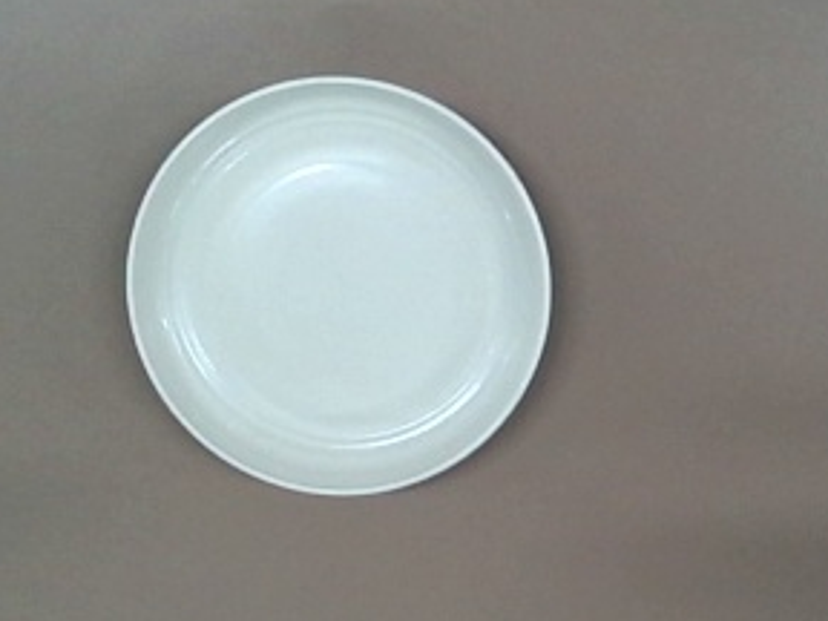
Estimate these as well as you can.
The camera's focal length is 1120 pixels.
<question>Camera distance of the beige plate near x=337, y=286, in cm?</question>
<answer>54</answer>
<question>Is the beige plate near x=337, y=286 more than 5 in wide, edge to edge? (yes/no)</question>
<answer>yes</answer>
